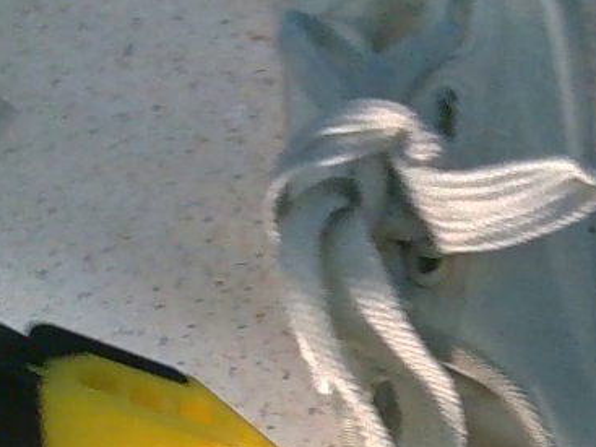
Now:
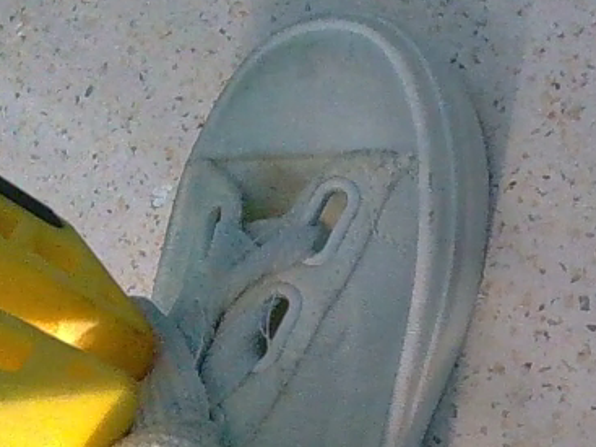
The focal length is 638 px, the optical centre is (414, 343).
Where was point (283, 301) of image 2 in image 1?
[449, 92]
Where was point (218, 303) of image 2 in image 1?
hidden
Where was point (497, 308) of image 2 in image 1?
out of view
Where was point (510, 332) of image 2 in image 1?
out of view
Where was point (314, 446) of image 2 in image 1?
hidden
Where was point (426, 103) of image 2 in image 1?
out of view
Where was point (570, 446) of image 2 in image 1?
out of view
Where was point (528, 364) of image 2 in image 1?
out of view
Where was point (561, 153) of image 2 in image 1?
out of view
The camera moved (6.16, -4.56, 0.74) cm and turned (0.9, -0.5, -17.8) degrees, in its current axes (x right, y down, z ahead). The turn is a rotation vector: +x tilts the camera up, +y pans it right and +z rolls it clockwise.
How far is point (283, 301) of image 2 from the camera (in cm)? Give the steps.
Match in image 1: (449, 92)
Lens distortion: small
Without the rotation = (449, 92) rotated by (-0.9, 0.5, 17.8) degrees = (527, 126)
Parallax in x = 527 - 283 = 244 px
Pixels from centre = 527 - 414 = 113 px
Depth = (focal length * move right - pixels from centre * move ahead) / parallax = (638 * 6.16 - 113 * 0.74) / 244 = (3930.08 - 83.62) / 244 = 3846.46 / 244 = 15.8 cm
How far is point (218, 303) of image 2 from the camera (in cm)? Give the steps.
Match in image 1: hidden, so can't triangulate
Depth by eye: about 15.8 cm
